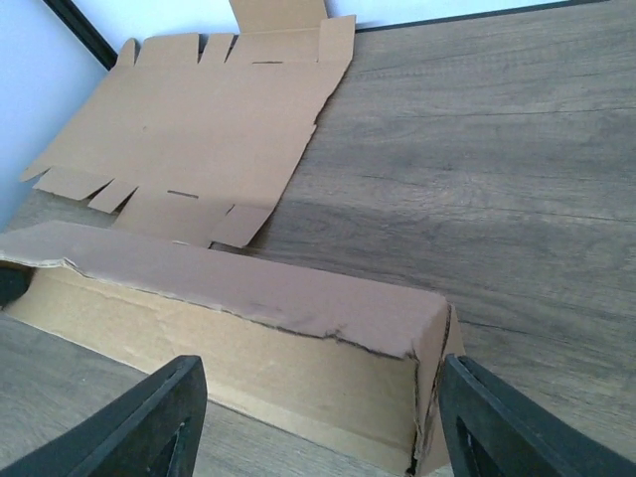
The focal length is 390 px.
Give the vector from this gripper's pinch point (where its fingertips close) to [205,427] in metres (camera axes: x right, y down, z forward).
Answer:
(-0.101, 0.136, 0.251)

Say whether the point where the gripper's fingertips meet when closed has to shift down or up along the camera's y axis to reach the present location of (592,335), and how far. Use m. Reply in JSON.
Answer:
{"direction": "down", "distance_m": 0.036}

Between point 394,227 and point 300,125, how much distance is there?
20.2 cm

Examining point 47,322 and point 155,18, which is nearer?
point 47,322

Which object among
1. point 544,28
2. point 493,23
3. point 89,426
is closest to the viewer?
point 89,426

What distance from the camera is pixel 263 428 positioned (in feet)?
1.075

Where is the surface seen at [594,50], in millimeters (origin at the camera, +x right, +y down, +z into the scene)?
(294, -199, 405)

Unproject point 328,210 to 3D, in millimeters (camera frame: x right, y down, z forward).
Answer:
(13, -31, 421)

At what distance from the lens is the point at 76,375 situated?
426 millimetres

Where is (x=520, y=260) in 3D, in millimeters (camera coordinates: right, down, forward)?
(172, 19, 324)

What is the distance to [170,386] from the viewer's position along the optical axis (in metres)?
0.079

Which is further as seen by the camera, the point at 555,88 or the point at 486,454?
the point at 555,88

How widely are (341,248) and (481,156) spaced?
0.169m

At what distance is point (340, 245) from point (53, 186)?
0.509 m

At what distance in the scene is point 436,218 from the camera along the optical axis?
1.219 feet

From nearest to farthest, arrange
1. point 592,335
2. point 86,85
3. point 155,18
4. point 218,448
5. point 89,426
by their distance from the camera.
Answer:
point 89,426
point 592,335
point 218,448
point 155,18
point 86,85

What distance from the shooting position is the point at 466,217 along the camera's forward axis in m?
0.361

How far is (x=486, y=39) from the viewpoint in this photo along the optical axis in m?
0.469

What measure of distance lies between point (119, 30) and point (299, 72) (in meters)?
0.452

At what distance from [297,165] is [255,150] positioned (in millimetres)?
72

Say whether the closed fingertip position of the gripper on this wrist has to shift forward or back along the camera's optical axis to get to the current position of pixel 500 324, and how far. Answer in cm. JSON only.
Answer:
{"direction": "forward", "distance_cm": 21.0}

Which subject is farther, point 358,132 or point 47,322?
point 358,132

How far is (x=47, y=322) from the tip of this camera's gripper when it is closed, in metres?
0.199

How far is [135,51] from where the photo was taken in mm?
763

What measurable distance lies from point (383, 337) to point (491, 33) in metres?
0.486

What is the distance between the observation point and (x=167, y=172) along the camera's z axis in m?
0.549

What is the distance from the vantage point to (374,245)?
380 millimetres
